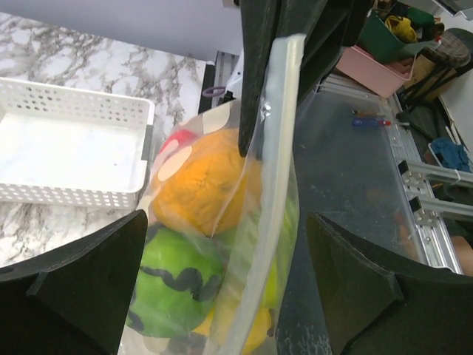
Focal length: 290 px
Compared with the jaws, the green fruit @ (179,277) is further to the left in the image.
To line up with the food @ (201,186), the gripper should sidestep left.
